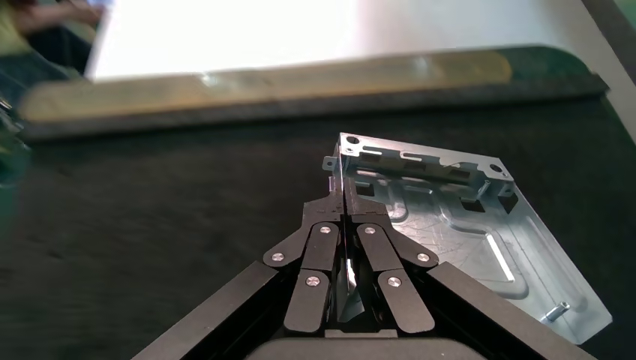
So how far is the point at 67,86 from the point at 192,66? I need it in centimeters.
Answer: Approximately 12.2 cm.
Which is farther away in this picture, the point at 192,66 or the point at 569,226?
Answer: The point at 192,66.
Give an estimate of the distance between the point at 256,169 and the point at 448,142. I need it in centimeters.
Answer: Approximately 16.5 cm.
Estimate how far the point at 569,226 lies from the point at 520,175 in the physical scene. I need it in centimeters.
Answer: Approximately 5.0 cm.
